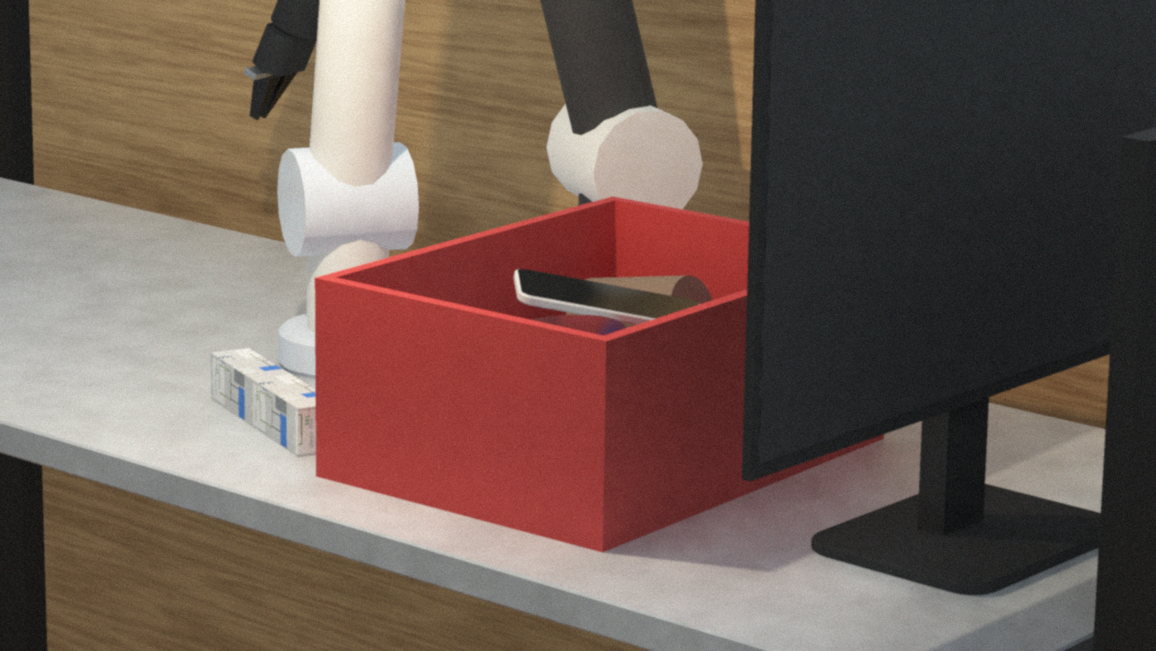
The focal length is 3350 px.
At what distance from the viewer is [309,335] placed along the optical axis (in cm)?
307.3

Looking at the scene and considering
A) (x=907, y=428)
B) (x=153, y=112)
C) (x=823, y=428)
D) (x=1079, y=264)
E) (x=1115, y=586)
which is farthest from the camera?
(x=153, y=112)

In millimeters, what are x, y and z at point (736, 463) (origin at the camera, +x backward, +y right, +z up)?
(-2725, 129, -112)

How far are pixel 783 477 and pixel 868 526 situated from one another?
0.162 m

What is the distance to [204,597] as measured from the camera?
3.890 metres

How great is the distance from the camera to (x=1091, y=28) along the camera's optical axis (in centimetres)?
262.7

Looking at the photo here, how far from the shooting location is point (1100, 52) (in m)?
2.643

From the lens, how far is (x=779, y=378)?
2.397 metres

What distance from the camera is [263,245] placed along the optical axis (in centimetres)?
355.2

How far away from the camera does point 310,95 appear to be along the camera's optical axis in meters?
3.620

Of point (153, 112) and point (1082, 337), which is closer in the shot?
point (1082, 337)

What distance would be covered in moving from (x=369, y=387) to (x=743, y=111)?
0.670m

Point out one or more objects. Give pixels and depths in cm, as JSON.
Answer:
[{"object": "monitor", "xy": [934, 251], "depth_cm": 251.7}, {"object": "phone", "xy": [594, 297], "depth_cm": 277.7}]

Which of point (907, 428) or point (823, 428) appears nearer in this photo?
point (823, 428)

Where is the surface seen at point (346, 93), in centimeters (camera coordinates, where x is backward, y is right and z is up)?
(-298.2, -20.6, 20.6)

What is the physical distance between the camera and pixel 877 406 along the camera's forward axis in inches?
98.31

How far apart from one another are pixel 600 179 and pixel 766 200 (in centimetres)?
73.7

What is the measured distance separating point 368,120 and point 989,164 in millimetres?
673
